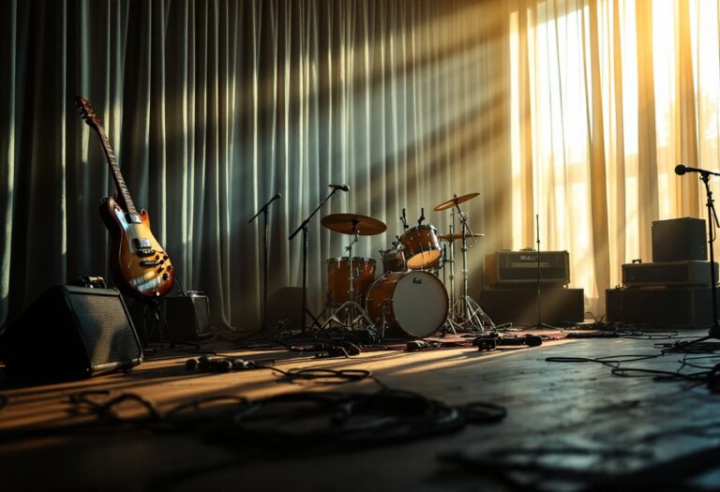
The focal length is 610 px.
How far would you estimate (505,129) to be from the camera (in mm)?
6961

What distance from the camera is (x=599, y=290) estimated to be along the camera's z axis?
6.06 metres

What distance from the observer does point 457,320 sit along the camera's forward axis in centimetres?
603

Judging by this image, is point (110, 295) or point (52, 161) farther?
point (52, 161)

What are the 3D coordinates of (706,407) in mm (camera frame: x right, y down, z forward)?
(882, 410, 1555)

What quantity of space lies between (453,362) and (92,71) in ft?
11.2

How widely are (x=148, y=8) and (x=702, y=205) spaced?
16.5 ft

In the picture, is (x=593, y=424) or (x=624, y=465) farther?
(x=593, y=424)

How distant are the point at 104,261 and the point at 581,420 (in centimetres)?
382

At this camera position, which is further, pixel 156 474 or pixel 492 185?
pixel 492 185

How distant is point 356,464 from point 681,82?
18.8ft

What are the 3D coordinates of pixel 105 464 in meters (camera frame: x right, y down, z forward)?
(-0.46, 0.40, 1.11)

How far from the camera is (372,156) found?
6.37 meters

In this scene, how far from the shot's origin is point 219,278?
506 cm

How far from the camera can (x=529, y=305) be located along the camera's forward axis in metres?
5.58

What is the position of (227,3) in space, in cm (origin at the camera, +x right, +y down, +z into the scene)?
(-115, -211, 531)

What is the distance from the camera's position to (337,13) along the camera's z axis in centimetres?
620

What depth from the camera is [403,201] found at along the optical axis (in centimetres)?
651

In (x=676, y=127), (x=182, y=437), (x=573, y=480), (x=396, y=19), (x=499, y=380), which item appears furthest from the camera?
(x=396, y=19)

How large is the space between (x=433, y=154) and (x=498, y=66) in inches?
52.8

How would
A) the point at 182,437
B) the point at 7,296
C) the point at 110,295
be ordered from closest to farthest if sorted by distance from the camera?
the point at 182,437, the point at 110,295, the point at 7,296

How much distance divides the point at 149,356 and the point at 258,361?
28.6 inches

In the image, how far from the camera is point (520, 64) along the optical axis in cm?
688
